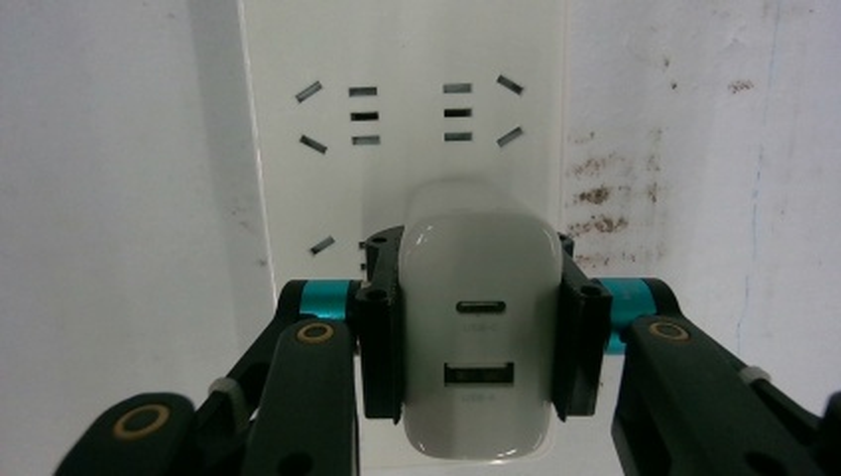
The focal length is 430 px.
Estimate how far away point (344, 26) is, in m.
0.11
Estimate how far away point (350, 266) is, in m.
0.12
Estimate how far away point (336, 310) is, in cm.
8.4
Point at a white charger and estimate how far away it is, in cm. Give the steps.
Pixel: (480, 250)
Edge pixels: (405, 315), (553, 327)
Apparent size = √((553 - 405)² + (327 - 315)²) = 148 px
True size ≈ 2.9 cm
Distance from the camera = focal length × true size / apparent size = 430 × 2.9 / 148 = 8.4 cm
